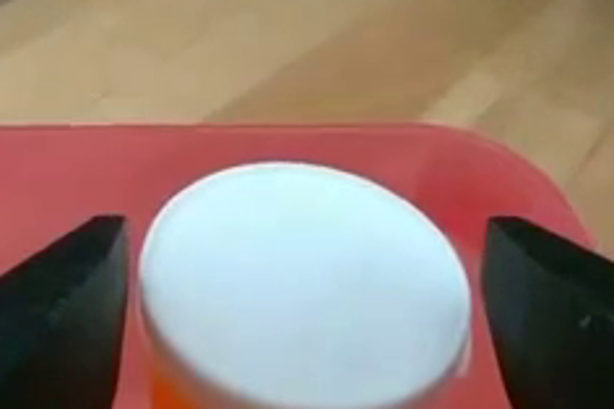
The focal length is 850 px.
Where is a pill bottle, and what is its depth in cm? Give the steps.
Location: (303, 277)
Edges: (154, 363), (464, 363)
Span in pixels = 464 - 154 = 310 px
Real span ≈ 3.7 cm
Distance from the camera = focal length × real span / span in pixels = 850 × 3.7 / 310 = 10.1 cm
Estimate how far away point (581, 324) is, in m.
0.079
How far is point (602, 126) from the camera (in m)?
0.262
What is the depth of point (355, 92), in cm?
26.7
